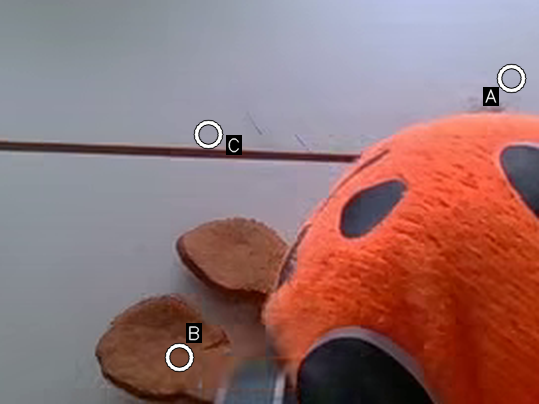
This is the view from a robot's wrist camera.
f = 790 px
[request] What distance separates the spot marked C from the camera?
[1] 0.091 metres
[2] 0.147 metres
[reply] [2] 0.147 metres
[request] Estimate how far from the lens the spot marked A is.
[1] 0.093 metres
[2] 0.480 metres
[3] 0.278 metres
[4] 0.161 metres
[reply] [4] 0.161 metres
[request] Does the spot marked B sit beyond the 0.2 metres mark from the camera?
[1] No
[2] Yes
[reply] [1] No
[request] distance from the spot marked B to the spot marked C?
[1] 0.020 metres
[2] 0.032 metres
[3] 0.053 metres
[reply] [3] 0.053 metres
